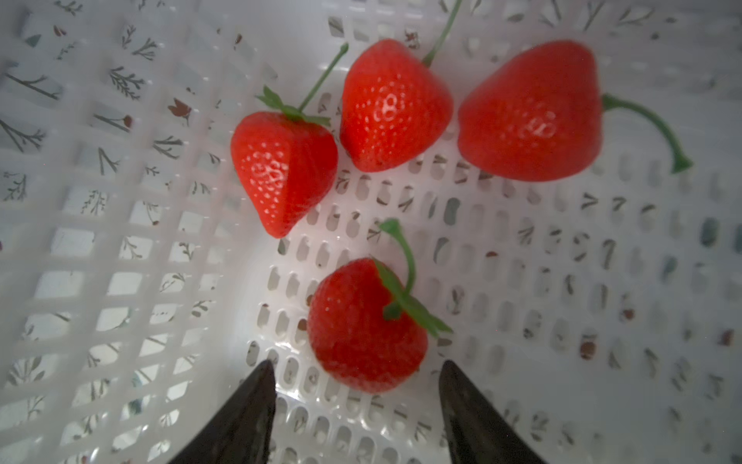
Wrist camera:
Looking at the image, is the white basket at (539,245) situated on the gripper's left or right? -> right
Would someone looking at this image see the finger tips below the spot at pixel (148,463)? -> no
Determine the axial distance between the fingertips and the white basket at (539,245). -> approximately 2.5 cm
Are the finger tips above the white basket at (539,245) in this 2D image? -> no
